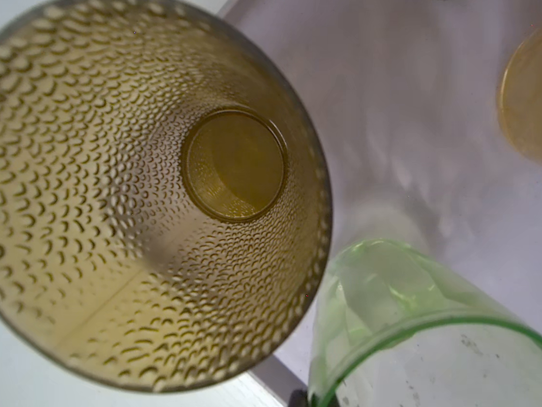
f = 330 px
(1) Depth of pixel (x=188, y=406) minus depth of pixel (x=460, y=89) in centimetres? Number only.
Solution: 5.3
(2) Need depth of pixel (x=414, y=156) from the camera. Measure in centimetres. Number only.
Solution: 15.2
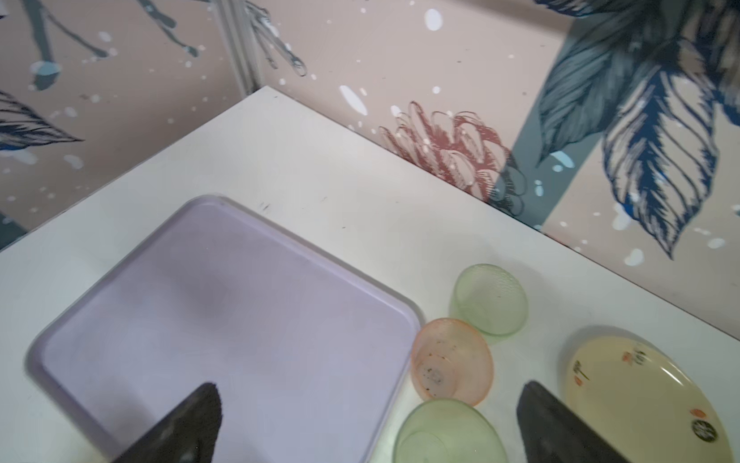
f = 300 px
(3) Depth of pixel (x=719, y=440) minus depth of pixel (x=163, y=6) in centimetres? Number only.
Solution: -18.4
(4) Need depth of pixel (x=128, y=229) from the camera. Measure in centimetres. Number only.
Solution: 43.8
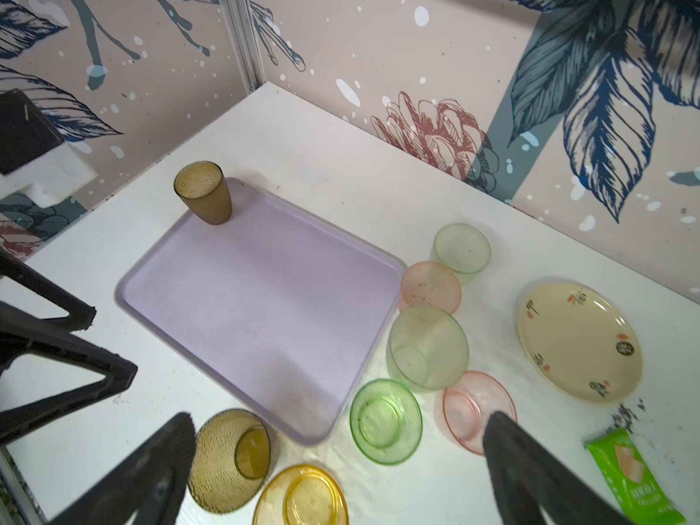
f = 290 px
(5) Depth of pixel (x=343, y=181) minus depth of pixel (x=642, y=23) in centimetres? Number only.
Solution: 23.5
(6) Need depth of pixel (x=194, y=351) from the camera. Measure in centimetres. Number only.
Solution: 40.3
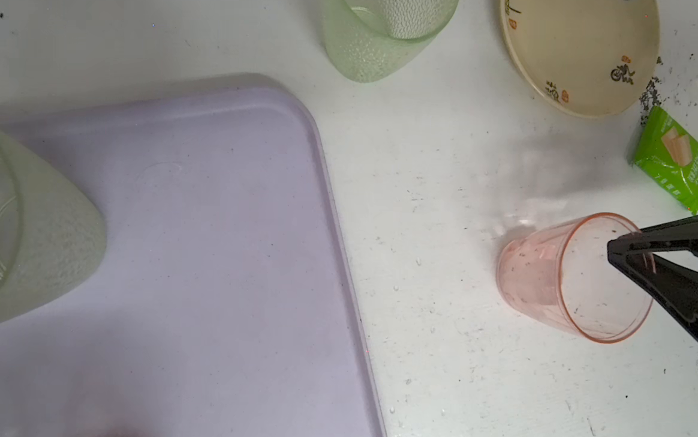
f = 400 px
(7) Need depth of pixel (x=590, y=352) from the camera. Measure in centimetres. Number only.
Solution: 31.3
